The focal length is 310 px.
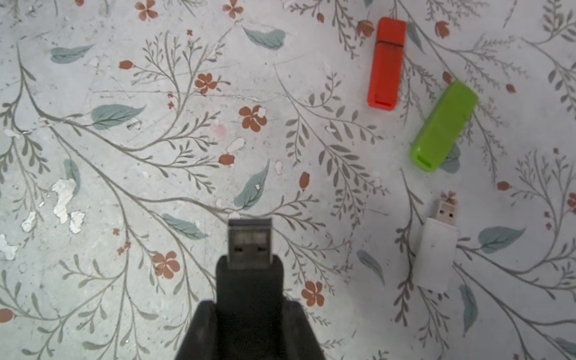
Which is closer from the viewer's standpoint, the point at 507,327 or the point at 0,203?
the point at 0,203

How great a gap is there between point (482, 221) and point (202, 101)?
192 millimetres

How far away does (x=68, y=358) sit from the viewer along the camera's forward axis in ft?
0.563

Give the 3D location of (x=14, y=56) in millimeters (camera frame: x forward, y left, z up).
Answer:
(164, 166, 69)

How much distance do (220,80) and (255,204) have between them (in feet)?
0.247

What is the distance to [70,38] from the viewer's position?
0.170 metres

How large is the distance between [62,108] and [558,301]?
328 mm

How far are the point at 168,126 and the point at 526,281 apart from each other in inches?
9.54

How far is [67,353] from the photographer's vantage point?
0.171 metres

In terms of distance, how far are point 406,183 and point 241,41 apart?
135mm

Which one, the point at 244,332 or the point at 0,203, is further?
the point at 0,203

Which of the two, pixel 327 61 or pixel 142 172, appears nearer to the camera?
pixel 142 172

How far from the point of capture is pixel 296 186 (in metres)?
0.198

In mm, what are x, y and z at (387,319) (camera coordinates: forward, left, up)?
(208, -58, -77)

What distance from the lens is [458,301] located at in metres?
0.217

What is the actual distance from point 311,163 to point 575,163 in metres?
0.179

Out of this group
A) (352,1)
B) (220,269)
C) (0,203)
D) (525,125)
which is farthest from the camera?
(525,125)

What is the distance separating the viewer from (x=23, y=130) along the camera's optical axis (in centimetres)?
16.5

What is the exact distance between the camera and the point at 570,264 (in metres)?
0.232

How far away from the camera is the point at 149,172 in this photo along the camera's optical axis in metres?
0.180

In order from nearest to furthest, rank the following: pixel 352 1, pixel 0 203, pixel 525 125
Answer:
pixel 0 203 → pixel 352 1 → pixel 525 125

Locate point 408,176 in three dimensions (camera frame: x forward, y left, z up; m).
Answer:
(0.212, -0.075, 0.003)

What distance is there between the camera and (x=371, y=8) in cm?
20.9
